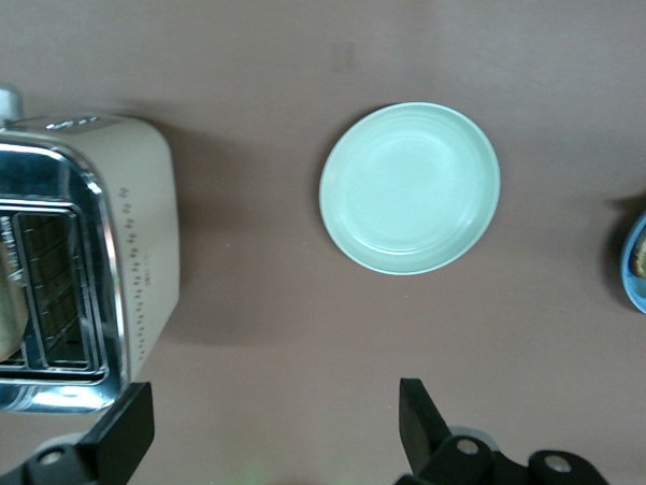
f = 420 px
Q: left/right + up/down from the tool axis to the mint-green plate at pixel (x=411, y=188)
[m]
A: right by 0.131 / up by 0.083
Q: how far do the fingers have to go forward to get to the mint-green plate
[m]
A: 0.323
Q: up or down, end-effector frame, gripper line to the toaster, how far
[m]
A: up by 0.079
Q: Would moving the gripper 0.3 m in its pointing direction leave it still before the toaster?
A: nope
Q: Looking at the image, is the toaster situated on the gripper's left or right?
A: left
